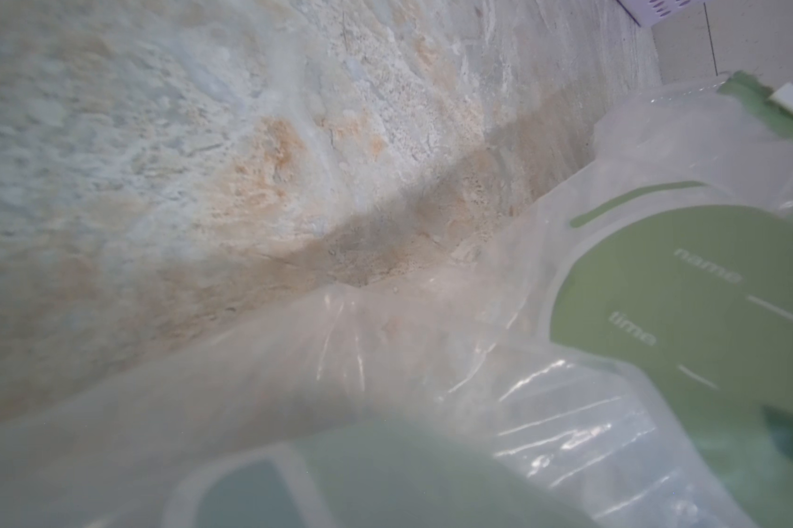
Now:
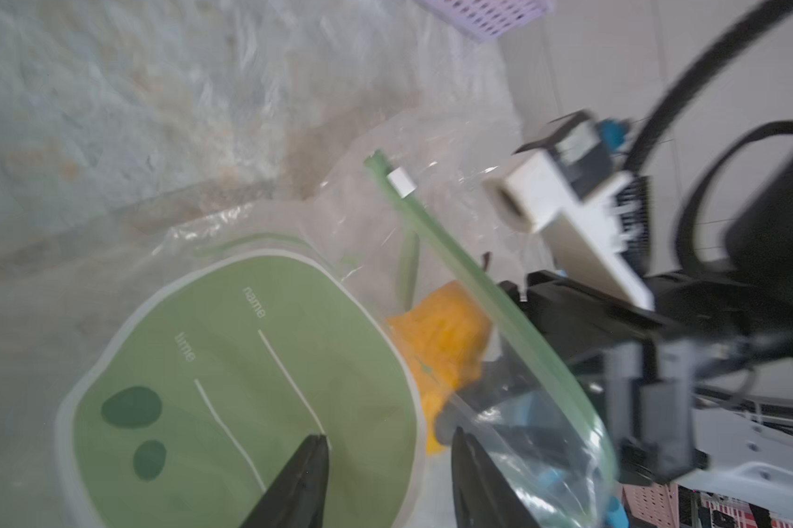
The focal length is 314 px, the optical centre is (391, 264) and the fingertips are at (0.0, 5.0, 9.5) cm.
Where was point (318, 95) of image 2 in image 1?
[537, 76]
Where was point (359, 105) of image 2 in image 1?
[564, 89]
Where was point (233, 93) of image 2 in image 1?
[481, 70]
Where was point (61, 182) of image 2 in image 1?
[370, 160]
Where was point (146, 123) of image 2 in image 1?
[426, 99]
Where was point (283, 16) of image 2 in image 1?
out of view
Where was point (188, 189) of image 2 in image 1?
[455, 174]
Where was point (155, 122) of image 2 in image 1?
[432, 98]
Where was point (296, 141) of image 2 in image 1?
[524, 126]
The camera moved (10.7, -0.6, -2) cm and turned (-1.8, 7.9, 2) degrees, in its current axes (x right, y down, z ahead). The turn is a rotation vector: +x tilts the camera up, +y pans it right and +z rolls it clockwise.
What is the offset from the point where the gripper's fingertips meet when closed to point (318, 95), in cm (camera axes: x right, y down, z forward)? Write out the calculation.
Match in image 1: (537, 76)
Lens distortion: small
With the camera's turn undone = (537, 76) rotated by (1.8, -7.9, -2) degrees = (483, 68)
Parallax in x = 483 - 318 = 165 px
Pixels from centre = 483 - 391 = 92 px
Depth = (focal length × move right - pixels from centre × move ahead) / parallax = (314 × 10.7 - 92 × (-2)) / 165 = (3359.8 - (-184)) / 165 = 3543.8 / 165 = 21.5 cm
Right of the camera ≈ -5.0 cm
Down from the camera ≈ -10.9 cm
Offset = (right, down, depth) - fingertips = (-5.0, -10.9, 21.5) - (0.0, 5.0, 9.5) = (-5.0, -15.9, 12.0) cm
Would closing now pinch that exact spot? no
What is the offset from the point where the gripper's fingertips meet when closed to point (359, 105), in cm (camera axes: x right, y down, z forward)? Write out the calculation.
Match in image 1: (564, 89)
Lens distortion: small
With the camera's turn undone = (564, 89) rotated by (1.8, -7.9, -2) degrees = (508, 82)
Parallax in x = 508 - 359 = 149 px
Pixels from centre = 508 - 391 = 117 px
Depth = (focal length × move right - pixels from centre × move ahead) / parallax = (314 × 10.7 - 117 × (-2)) / 149 = (3359.8 - (-234)) / 149 = 3593.8 / 149 = 24.1 cm
Right of the camera ≈ -2.4 cm
Down from the camera ≈ -11.5 cm
Offset = (right, down, depth) - fingertips = (-2.4, -11.5, 24.1) - (0.0, 5.0, 9.5) = (-2.4, -16.5, 14.6) cm
Would closing now pinch that exact spot? no
